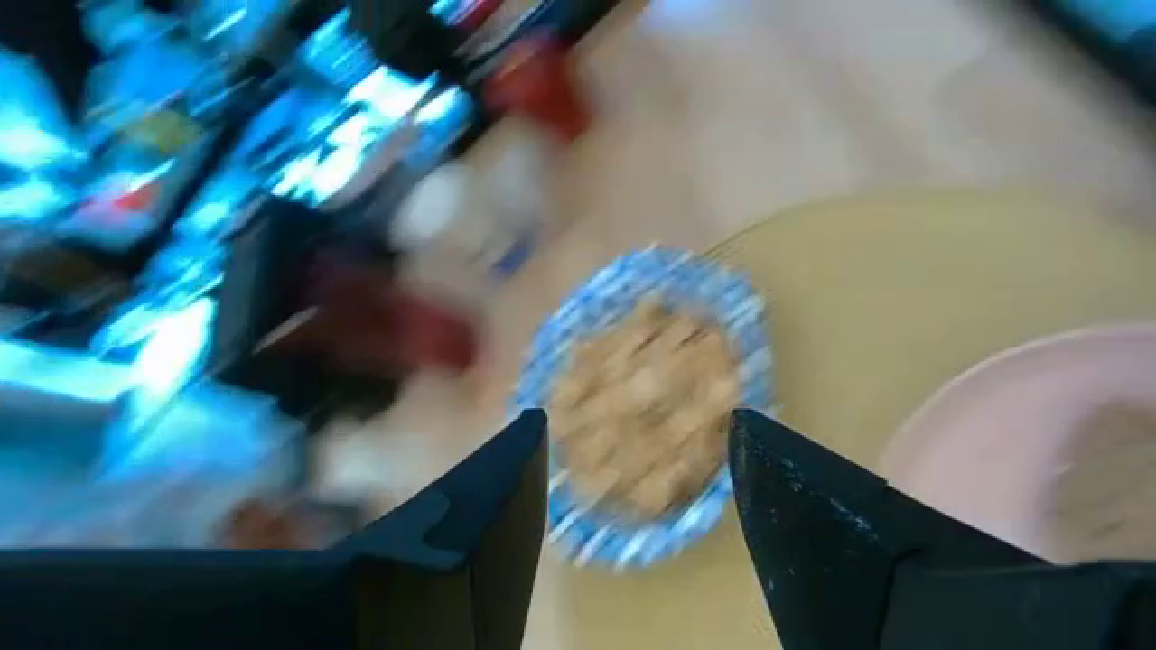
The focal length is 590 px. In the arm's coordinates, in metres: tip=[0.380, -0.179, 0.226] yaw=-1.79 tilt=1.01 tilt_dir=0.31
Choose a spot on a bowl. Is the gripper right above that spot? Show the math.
Bowl: at (645, 401)
Where the gripper would land: (918, 545)
Offset right in the image ≈ -0.118 m
Offset up in the image ≈ 0.085 m
Image right, in the arm's axes = (cos(yaw), sin(yaw)) = (cos(-1.79), sin(-1.79)) = (-0.217, -0.976)
Image up, in the arm's axes = (-sin(yaw), cos(yaw)) = (0.976, -0.217)
Move = offset right * image right + offset up * image up = -0.118 * (-0.217, -0.976) + 0.085 * (0.976, -0.217) = (0.109, 0.097) m
New position = tip + move = (0.380, -0.179) + (0.109, 0.097) = (0.489, -0.082) m
Length of the move = sqrt(0.109^2 + 0.097^2) = 0.146 m
Lined up (within 0.02 m)? 0.146 >= 0.02, so no
